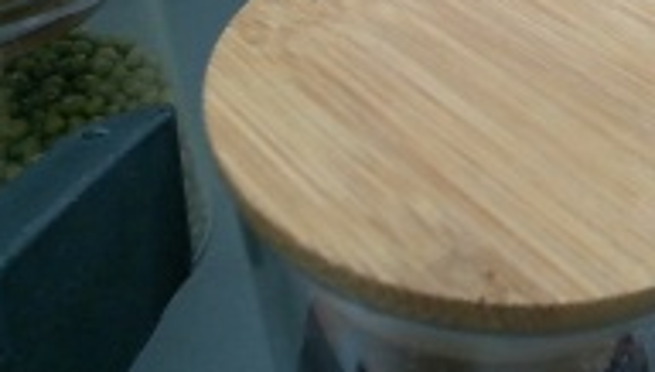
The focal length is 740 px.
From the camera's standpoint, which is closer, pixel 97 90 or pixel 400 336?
pixel 400 336

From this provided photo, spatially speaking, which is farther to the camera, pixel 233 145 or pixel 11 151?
pixel 11 151

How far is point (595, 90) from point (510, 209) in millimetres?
21

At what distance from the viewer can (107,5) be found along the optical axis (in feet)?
0.422

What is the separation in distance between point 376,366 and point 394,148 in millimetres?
23

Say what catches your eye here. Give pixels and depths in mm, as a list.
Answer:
- red-bean jar (496, 199): 69 mm

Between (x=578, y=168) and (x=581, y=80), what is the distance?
14 millimetres

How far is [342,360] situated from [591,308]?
0.100 feet

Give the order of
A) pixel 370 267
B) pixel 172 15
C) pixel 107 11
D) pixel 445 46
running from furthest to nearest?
pixel 172 15 → pixel 107 11 → pixel 445 46 → pixel 370 267

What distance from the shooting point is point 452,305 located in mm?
63

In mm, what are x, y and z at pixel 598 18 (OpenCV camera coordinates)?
(34, -21, 87)

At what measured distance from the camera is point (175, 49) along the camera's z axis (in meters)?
0.242

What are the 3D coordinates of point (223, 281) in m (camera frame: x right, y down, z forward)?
(-0.023, 0.021, 0.178)

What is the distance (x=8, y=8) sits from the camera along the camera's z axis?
4.51 inches

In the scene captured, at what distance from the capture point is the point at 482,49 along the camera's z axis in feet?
0.278

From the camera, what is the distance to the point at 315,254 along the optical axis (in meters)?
0.067

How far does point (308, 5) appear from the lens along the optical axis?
0.093 meters

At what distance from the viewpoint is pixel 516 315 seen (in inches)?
2.44
